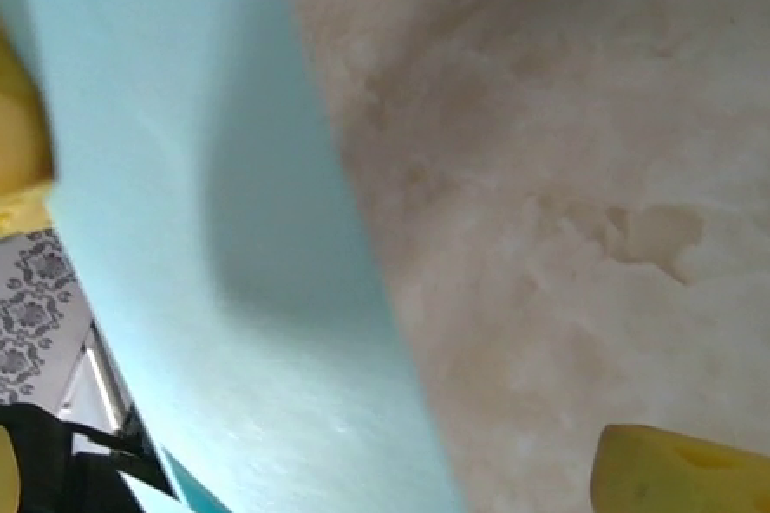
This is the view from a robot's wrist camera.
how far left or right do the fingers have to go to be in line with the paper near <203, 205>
0.011 m to the left, more or less.
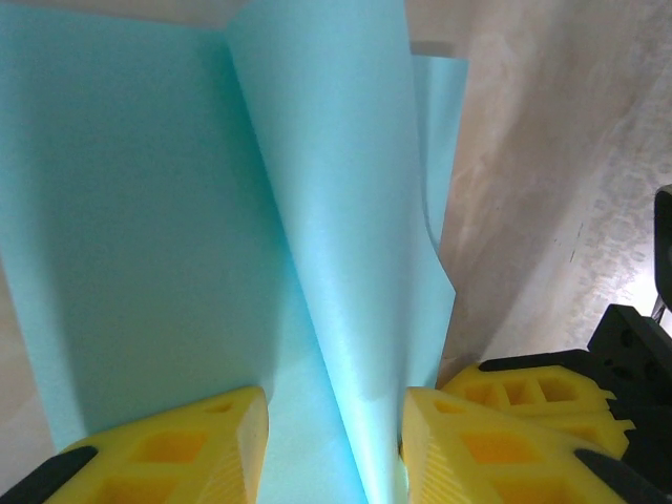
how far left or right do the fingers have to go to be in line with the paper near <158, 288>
0.030 m to the left, more or less.
